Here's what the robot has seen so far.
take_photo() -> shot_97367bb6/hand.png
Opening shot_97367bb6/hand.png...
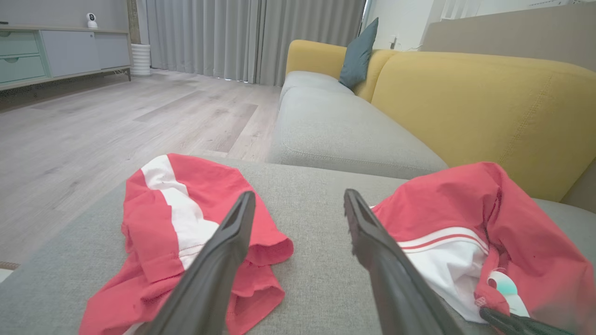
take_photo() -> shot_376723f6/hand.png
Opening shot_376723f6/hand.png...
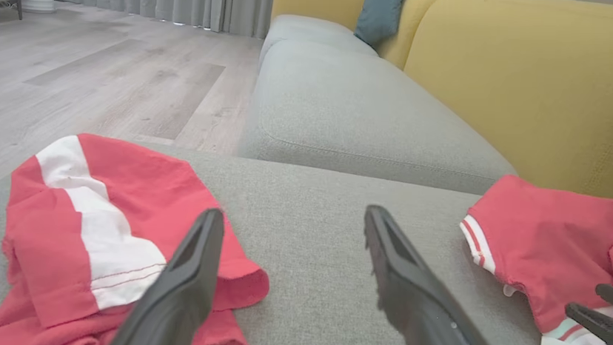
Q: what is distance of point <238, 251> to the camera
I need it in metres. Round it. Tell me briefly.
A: Measured from the camera, point <238, 251> is 0.3 m away.
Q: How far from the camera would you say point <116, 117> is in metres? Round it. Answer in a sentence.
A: From where the picture was taken, point <116, 117> is about 1.4 m away.
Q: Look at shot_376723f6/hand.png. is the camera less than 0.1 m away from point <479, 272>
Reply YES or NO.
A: NO
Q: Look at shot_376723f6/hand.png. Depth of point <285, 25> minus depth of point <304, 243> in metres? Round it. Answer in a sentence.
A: Taking point <304, 243> as the reference, point <285, 25> is farther away by 1.7 m.
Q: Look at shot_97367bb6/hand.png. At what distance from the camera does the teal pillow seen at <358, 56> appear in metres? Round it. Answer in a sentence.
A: The teal pillow seen at <358, 56> has a depth from the camera of 1.7 m.
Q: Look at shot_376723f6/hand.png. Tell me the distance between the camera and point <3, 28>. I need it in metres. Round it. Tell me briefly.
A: The scene depth at point <3, 28> is 2.1 m.
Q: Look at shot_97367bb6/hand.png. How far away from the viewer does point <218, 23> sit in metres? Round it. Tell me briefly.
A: In camera coordinates, point <218, 23> has a depth of 3.1 m.
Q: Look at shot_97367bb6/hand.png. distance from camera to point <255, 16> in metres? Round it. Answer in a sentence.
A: From where the picture was taken, point <255, 16> is about 3.1 m away.
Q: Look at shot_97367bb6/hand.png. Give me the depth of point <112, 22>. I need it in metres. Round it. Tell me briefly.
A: Point <112, 22> appears at a camera distance of 2.4 m.
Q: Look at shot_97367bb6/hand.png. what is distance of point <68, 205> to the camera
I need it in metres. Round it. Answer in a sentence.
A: The estimated depth of point <68, 205> from the camera is 0.8 m.
